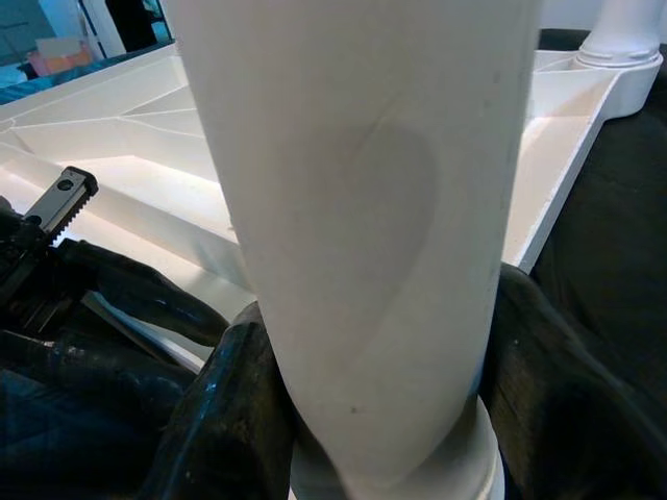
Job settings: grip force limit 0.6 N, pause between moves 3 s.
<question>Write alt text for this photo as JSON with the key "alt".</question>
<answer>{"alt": "Close-up of dark gripper fingers around a white tapered post, with a ribbed white panel behind it"}</answer>
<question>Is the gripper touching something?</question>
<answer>Yes, its dark fingers are around a pale cylindrical part.</answer>
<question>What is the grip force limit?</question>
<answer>The grip force limit is 0.6 N.</answer>
<question>Which of these is closer to the viewer: the point at (x=614, y=194) or the leg near (x=365, y=228)?</question>
<answer>leg near (x=365, y=228)</answer>
<question>Camera-to-point at (x=414, y=447) range (cm)? Leave out the unit.</question>
<answer>6.6</answer>
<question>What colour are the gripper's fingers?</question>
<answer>Black</answer>
